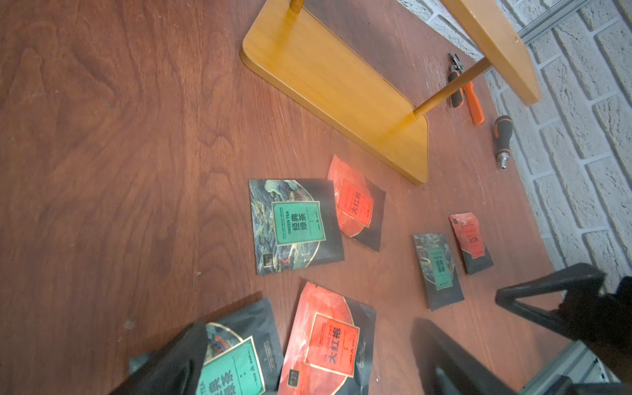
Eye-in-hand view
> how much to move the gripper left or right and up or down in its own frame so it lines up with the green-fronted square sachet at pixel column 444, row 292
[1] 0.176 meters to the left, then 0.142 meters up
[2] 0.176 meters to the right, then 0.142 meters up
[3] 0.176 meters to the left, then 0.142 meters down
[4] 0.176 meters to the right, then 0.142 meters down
[4]
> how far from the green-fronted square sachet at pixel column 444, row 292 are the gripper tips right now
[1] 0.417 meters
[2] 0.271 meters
[2]
